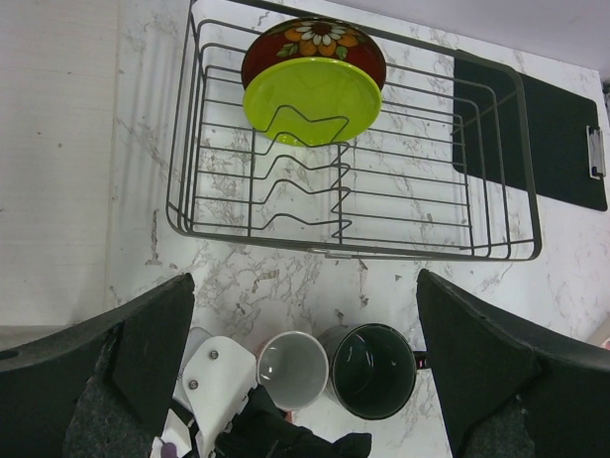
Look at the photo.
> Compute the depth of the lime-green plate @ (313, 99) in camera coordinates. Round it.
Roughly 41cm from the viewpoint.
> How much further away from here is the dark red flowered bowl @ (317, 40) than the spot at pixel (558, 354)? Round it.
Roughly 30cm farther from the camera.
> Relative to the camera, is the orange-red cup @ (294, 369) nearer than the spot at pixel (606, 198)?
Yes
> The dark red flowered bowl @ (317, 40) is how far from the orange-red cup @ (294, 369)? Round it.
Looks like 33cm.
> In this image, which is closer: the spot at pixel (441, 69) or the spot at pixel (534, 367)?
That would be the spot at pixel (534, 367).
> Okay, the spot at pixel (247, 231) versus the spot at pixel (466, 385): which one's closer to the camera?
Pretty sure it's the spot at pixel (466, 385).
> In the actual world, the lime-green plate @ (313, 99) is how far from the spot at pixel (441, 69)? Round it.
Around 30cm, point to point.
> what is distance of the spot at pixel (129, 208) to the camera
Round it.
42cm or so.
